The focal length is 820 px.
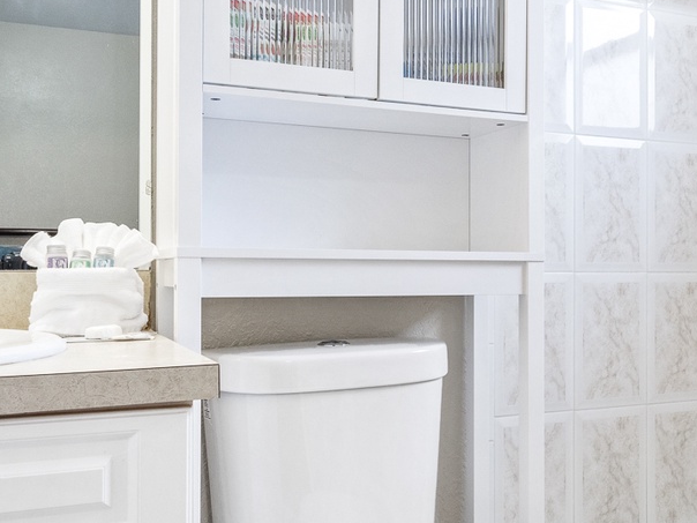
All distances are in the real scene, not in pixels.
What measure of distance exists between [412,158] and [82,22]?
0.68 metres

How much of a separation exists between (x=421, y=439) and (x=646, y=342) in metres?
0.70

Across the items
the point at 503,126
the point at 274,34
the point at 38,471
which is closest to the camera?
the point at 38,471

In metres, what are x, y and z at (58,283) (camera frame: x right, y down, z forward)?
(-0.45, 0.03, 1.30)

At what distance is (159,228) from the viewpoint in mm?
1459

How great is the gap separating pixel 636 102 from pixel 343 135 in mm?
713

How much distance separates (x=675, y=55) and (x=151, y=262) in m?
1.30

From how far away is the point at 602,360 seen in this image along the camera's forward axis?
1.80m

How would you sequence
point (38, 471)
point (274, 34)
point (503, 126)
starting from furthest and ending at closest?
point (503, 126), point (274, 34), point (38, 471)

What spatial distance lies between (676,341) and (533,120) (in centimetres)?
72

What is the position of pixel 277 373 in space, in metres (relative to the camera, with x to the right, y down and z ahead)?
(-0.11, 0.18, 1.33)

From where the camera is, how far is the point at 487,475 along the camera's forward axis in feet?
5.48

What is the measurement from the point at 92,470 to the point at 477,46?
1000 mm

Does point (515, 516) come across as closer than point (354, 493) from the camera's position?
No

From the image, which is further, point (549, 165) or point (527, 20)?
point (549, 165)

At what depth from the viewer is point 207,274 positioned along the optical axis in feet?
4.26

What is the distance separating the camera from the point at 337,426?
136 cm

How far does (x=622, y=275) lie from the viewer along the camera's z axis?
1824 mm

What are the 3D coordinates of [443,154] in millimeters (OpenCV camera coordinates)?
(208, -228, 1732)

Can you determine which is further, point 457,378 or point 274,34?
point 457,378

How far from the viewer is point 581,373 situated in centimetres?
178

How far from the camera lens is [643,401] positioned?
72.6 inches

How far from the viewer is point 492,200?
1.66 metres
